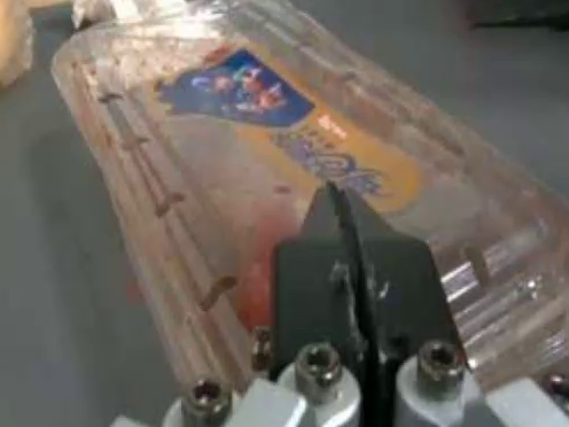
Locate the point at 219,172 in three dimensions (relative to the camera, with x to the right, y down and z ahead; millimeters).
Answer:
(-22, -10, 186)

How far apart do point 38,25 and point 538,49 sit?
1.072 ft

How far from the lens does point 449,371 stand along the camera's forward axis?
8.7cm

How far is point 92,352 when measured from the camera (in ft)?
0.559

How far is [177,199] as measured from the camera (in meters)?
0.179

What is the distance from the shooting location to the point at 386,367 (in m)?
0.094

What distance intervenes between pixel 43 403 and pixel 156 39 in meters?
0.167

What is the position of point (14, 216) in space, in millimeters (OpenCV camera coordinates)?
(-106, 1, 218)

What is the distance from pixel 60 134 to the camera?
0.869 feet

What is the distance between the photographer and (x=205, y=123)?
0.691 ft

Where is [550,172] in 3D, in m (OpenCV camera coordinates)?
(0.121, -0.014, 0.251)

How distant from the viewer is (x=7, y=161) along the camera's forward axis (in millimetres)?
247

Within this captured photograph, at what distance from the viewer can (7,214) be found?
21.9 centimetres

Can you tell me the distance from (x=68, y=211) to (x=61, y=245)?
1.8 centimetres

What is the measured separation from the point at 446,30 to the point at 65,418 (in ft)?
1.051

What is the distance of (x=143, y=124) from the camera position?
219 millimetres

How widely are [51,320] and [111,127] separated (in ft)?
0.234

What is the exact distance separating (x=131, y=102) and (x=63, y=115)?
65 millimetres
